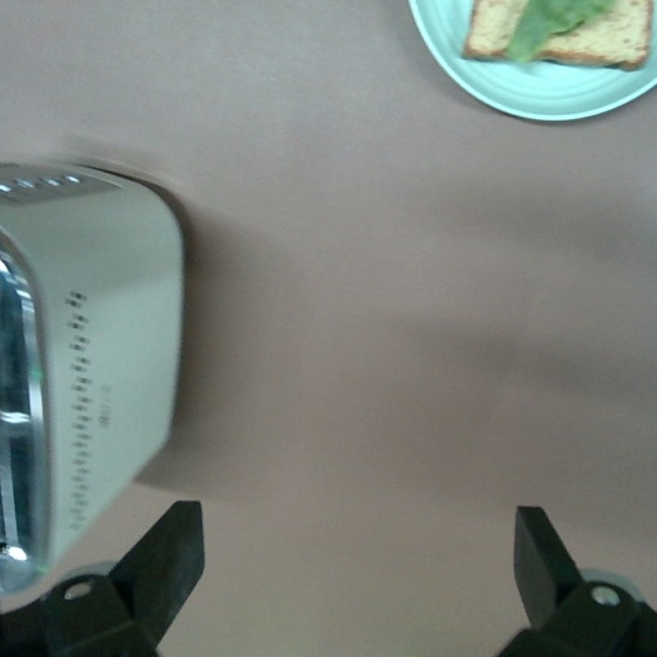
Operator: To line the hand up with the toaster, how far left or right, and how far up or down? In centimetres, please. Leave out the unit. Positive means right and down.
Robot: (-17, -10)
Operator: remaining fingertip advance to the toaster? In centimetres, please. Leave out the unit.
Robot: 13
